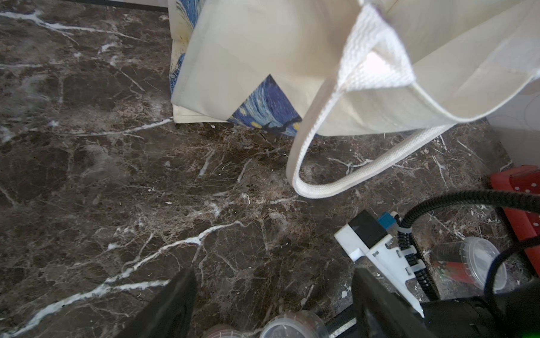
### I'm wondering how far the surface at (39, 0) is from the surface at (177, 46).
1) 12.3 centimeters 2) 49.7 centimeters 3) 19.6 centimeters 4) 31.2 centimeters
3

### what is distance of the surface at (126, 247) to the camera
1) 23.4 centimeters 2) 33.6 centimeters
1

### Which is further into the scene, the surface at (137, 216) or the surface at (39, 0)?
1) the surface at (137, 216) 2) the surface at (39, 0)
2

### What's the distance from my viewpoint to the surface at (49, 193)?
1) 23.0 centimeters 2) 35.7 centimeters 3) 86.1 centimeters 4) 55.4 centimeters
1

